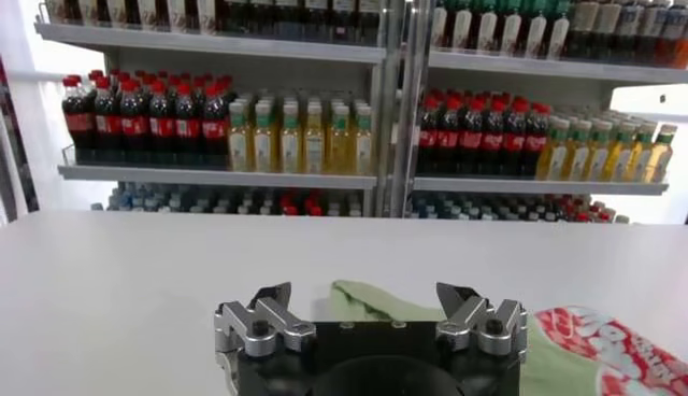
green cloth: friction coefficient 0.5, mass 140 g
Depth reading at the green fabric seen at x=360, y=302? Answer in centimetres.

38.3

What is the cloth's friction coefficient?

The green cloth's friction coefficient is 0.5.

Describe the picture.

A black and silver gripper faces a white table with a green cloth and a red and white patterned item on it, with shelves of bottled drinks behind.

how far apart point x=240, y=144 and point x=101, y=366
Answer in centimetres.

79.5

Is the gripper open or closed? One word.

Open

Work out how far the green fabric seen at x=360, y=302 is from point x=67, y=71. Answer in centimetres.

170.0

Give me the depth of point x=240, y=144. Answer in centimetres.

101.9

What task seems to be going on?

The robot seems to be about to handle the green cloth lying on the white table.

